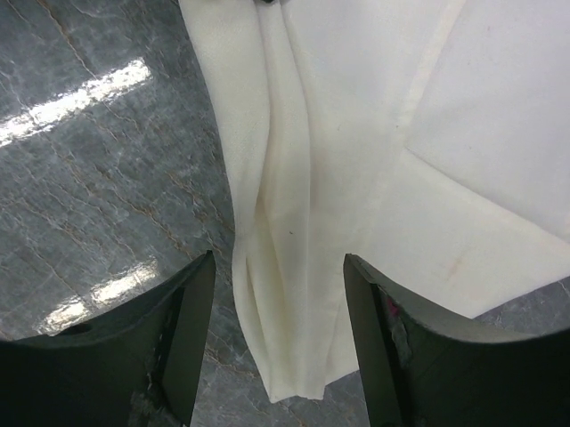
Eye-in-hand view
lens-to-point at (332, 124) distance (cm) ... 18
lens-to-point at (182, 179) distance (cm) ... 17
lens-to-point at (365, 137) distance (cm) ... 19
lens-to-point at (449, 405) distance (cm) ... 6
